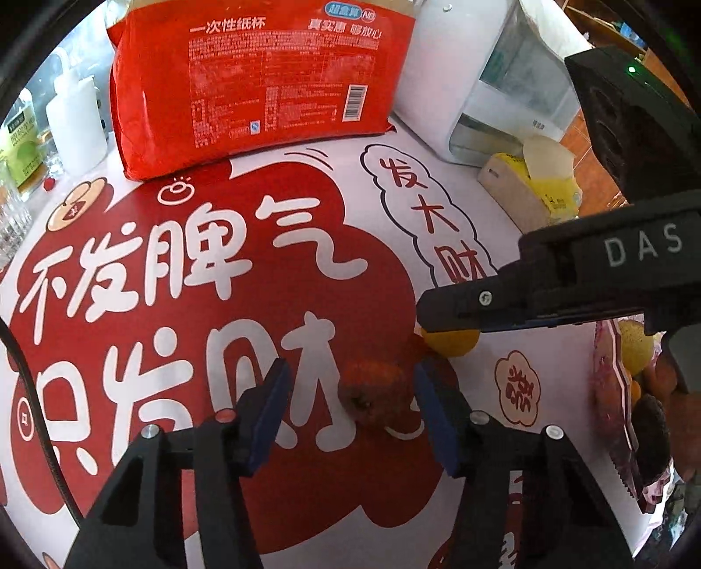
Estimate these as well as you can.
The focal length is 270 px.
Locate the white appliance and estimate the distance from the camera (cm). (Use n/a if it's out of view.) (x=482, y=88), 18 centimetres
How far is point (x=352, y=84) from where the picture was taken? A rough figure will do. Approximately 19 centimetres
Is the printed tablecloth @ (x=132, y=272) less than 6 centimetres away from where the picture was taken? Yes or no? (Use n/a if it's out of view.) No
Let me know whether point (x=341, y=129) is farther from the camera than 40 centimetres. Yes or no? No
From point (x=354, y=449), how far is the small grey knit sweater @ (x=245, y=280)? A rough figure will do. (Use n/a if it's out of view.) n/a
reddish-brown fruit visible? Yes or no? Yes
